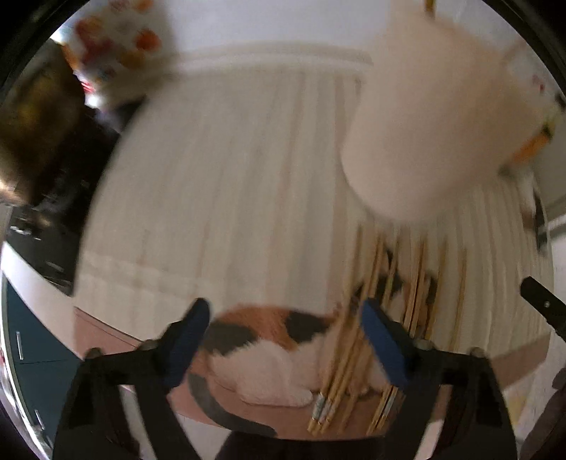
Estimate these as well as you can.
Between the pale beige holder cup at x=425, y=117 and the ribbed white mat at x=230, y=198, the distance is 208 mm.
The z-distance from the camera to the ribbed white mat at x=230, y=198 is 239 mm.
In camera coordinates, pixel x=294, y=210 has a depth of 235 mm.
Looking at the pale beige holder cup at x=425, y=117 and pixel x=110, y=264, the camera sits closer to the pale beige holder cup at x=425, y=117.
The depth of pixel x=327, y=201 is 238 mm.
